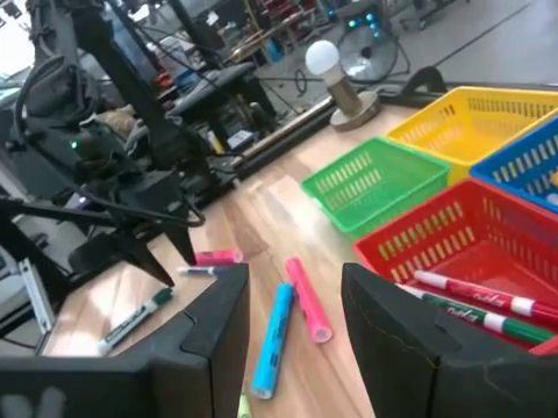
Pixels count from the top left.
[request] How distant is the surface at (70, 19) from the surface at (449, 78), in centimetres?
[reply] 304.4 cm.
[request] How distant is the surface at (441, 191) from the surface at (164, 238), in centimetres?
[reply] 54.4 cm.
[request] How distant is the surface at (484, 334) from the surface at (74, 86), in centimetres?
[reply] 44.8 cm.
